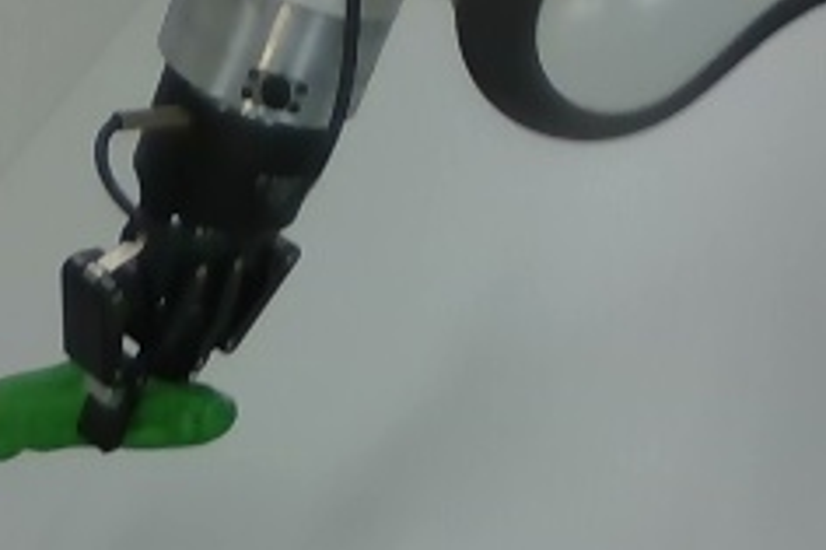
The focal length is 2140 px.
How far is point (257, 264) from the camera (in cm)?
96.1
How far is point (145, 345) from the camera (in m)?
0.918
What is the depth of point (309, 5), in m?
0.822
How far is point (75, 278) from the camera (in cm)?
88.3
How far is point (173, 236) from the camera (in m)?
0.886
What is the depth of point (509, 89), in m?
0.765
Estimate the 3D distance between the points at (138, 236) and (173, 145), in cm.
4.4
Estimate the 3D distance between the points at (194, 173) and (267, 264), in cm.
10.0
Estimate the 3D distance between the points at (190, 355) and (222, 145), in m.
0.128
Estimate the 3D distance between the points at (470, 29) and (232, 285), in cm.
20.4
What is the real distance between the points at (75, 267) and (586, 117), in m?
0.226
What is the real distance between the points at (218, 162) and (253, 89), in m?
0.037
